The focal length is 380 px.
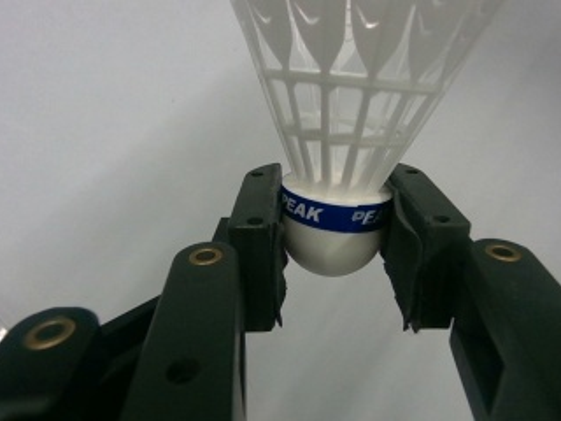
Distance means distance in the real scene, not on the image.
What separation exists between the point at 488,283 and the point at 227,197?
0.434 feet

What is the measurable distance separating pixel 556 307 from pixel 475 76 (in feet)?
0.683

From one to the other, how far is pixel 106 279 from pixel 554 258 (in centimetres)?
21.1

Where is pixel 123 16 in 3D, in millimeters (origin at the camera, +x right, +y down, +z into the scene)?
(-87, -108, 218)

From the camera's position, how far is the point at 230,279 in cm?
7.1

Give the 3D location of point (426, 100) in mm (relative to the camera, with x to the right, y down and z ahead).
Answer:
(29, -22, 74)

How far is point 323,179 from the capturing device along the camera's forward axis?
8.9 centimetres

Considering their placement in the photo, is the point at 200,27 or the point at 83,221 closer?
the point at 83,221

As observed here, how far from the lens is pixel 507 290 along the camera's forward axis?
0.063m

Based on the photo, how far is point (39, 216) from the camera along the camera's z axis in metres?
0.169

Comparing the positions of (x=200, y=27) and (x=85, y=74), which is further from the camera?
(x=200, y=27)

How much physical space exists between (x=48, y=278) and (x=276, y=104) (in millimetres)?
132

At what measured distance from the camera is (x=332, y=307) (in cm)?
16.4

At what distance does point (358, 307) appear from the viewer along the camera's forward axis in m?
0.165

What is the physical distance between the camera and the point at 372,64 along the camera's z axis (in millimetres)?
69

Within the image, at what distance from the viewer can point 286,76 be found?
0.245ft

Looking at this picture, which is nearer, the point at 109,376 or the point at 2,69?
the point at 109,376
